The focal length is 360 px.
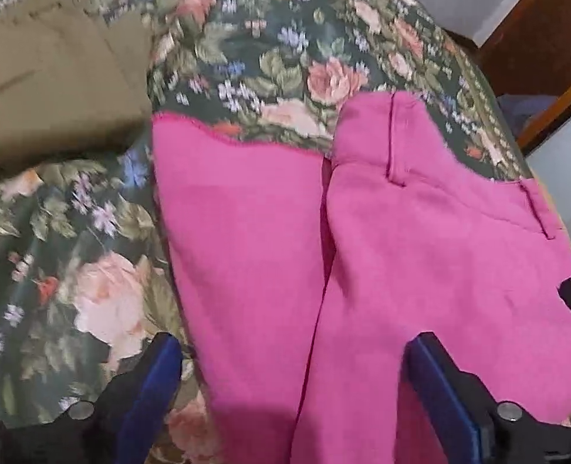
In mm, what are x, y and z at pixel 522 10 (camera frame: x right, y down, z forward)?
(1403, -1355, 1508)

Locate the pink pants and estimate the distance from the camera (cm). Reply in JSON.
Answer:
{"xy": [353, 266], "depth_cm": 12.2}

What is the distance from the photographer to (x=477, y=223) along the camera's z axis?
0.16 metres

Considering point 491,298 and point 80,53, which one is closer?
point 491,298

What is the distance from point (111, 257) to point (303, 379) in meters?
0.10

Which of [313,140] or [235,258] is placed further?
[313,140]

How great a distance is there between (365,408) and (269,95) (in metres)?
0.23

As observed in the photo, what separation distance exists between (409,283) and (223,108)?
0.18 m

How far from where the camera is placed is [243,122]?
23.1 centimetres

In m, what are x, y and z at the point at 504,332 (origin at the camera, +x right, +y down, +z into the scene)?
(0.095, 0.043, 0.131)

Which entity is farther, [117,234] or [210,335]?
[117,234]

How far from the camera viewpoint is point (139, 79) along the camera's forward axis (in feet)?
0.72

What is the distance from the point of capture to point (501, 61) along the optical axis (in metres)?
1.76

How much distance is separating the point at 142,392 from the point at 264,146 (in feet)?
0.39

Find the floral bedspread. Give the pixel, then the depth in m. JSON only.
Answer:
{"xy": [1, 277], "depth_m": 0.138}

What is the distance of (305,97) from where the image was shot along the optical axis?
0.911 feet

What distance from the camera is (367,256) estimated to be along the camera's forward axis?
0.412 feet

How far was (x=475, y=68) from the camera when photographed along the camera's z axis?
0.44 metres

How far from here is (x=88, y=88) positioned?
0.19 metres
